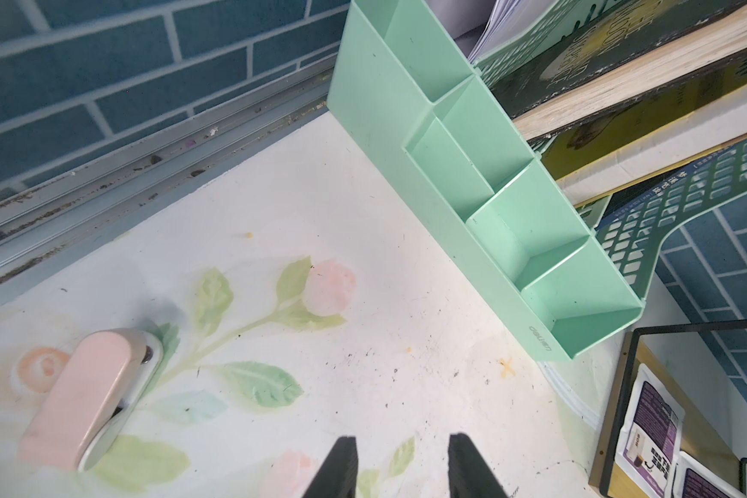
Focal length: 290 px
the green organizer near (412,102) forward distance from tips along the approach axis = 0.178 m
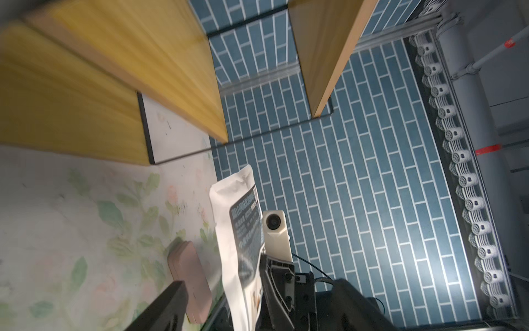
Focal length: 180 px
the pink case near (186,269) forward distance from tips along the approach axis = 0.202 m
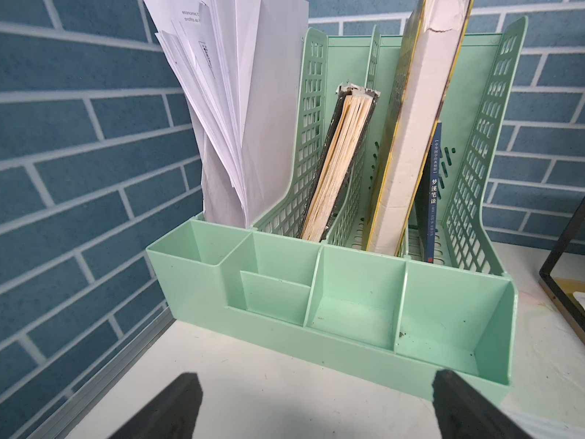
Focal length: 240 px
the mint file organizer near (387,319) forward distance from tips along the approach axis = 0.122 m
